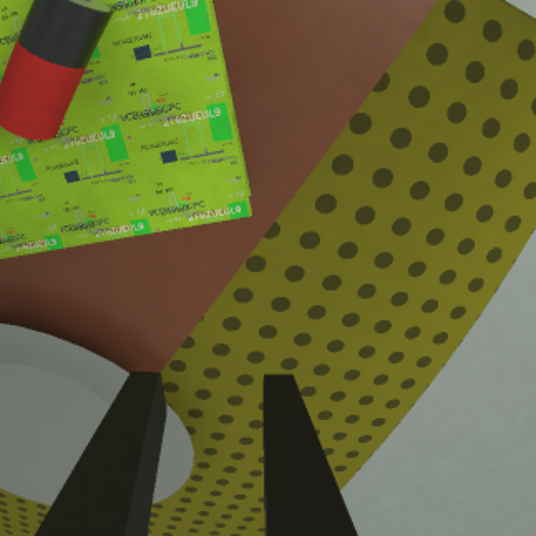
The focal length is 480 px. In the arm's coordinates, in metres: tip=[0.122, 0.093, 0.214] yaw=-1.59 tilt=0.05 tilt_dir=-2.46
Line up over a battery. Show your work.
Battery: pixel (48, 60)
Spot straight below the gripper: (224, 168)
Error right in the picture ≈ -0.066 m
Error up in the picture ≈ 0.061 m
Picture right, in the arm's axes = (cos(yaw), sin(yaw)) = (cos(-1.59), sin(-1.59)) = (-0.019, -1.000)
Picture up, in the arm's axes = (-sin(yaw), cos(yaw)) = (1.000, -0.019)
Move = error right × picture right + error up × picture up = -0.066 × (-0.019, -1.000) + 0.061 × (1.000, -0.019) = (0.062, 0.065) m
Target = tip + move = (0.122, 0.093) + (0.062, 0.065) = (0.184, 0.158) m
Length of the move = √(0.062² + 0.065²) = 0.090 m
Already lined up (within 0.02 m)? 0.090 ≥ 0.02, so no
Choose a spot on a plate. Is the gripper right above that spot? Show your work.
Plate: pixel (22, 405)
Spot straight below the gripper: (224, 168)
Error right in the picture ≈ -0.175 m
Error up in the picture ≈ -0.211 m
Picture right, in the arm's axes = (cos(yaw), sin(yaw)) = (cos(-1.59), sin(-1.59)) = (-0.019, -1.000)
Picture up, in the arm's axes = (-sin(yaw), cos(yaw)) = (1.000, -0.019)
Move = error right × picture right + error up × picture up = -0.175 × (-0.019, -1.000) + (-0.211) × (1.000, -0.019) = (-0.208, 0.179) m
Target = tip + move = (0.122, 0.093) + (-0.208, 0.179) = (-0.086, 0.272) m
Length of the move = √((-0.208)² + 0.179²) = 0.274 m
Lined up (within 0.02 m)? 0.274 ≥ 0.02, so no
